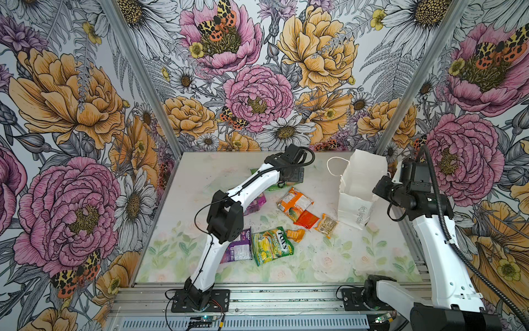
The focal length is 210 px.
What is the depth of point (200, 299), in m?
0.646
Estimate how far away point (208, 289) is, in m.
0.664
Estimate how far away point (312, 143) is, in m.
1.238
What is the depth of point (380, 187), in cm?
66.3
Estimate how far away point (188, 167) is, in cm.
115.7
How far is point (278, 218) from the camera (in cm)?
96.2
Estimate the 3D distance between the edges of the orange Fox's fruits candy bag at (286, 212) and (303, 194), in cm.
12.6
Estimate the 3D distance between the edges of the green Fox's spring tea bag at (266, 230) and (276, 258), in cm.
11.9
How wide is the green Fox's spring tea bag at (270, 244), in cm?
15.6
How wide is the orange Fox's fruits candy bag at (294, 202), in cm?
11.9
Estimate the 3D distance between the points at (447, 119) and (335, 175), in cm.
46.8
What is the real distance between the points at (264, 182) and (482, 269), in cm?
75.9
